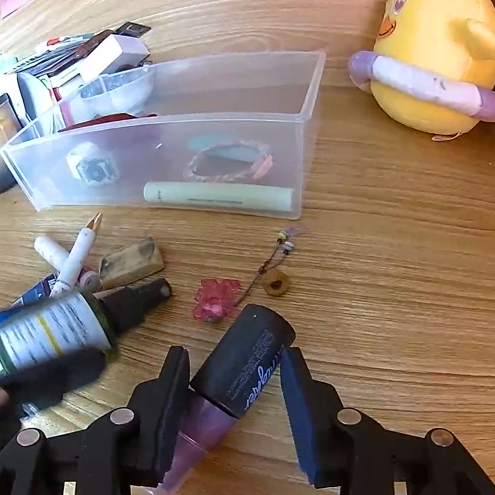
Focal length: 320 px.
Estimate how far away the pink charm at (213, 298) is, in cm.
17.6
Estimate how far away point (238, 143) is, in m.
0.160
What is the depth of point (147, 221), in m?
0.222
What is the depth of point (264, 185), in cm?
18.1
